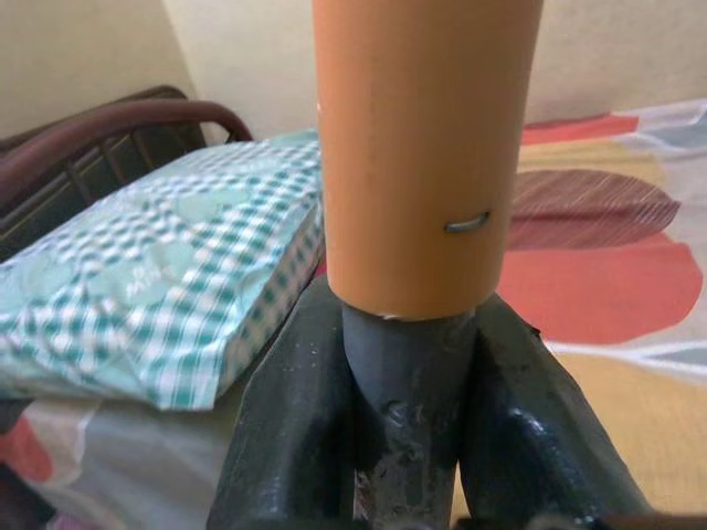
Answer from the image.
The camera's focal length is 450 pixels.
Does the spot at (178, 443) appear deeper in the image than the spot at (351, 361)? yep
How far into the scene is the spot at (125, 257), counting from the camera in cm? 46.2 centimeters
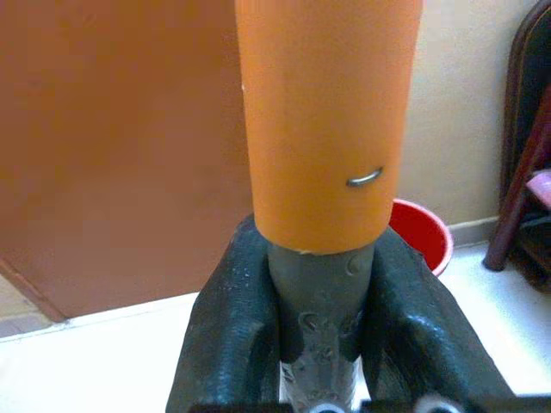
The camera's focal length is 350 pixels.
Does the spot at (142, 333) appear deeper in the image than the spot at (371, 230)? yep
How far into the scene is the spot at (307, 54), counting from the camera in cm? 5.3 centimeters
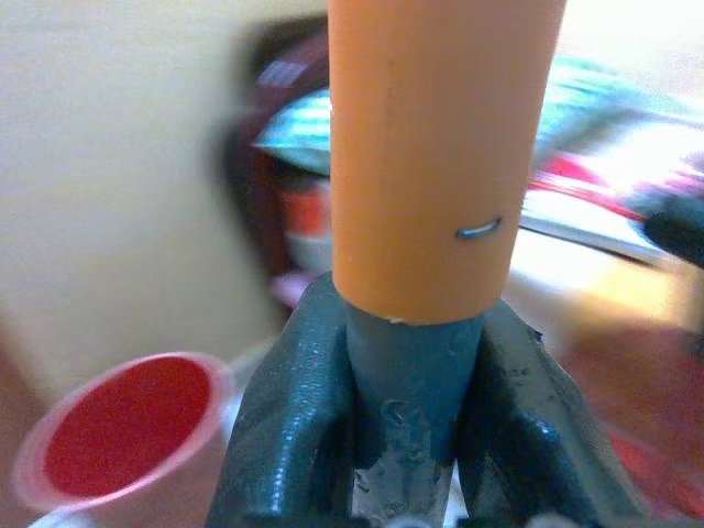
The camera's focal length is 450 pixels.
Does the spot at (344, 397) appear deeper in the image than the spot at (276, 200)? nope
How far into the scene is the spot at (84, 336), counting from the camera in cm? 81.5 centimeters
